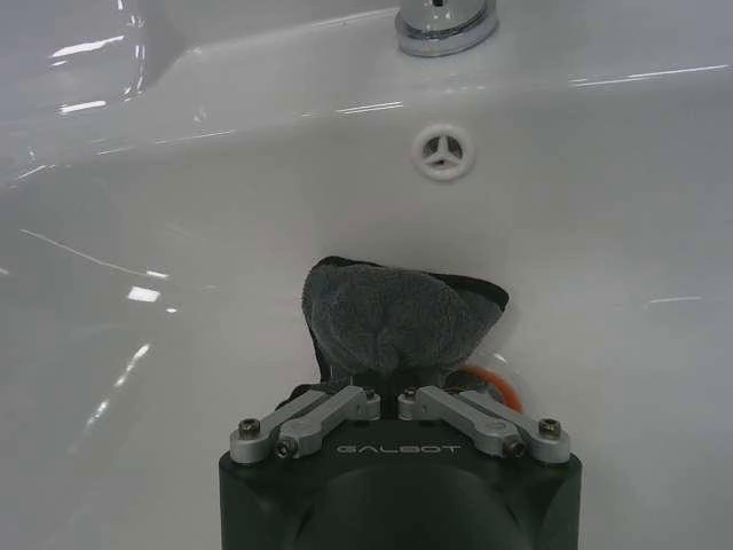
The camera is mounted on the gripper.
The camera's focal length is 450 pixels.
Which is the far one, the spot at pixel x=553, y=54 or the spot at pixel x=97, y=195?
(A) the spot at pixel x=553, y=54 (B) the spot at pixel x=97, y=195
(B)

Which is closer to the camera if you compare the spot at pixel x=180, y=283 and the spot at pixel x=341, y=397?
(A) the spot at pixel x=341, y=397 (B) the spot at pixel x=180, y=283
(A)

Pick the farther one: the spot at pixel x=569, y=72 or the spot at pixel x=549, y=256.
(A) the spot at pixel x=549, y=256 (B) the spot at pixel x=569, y=72
(A)

Guess how far the spot at pixel x=558, y=115 is from the lens.
(A) 18.2 cm (B) 10.9 cm
(A)

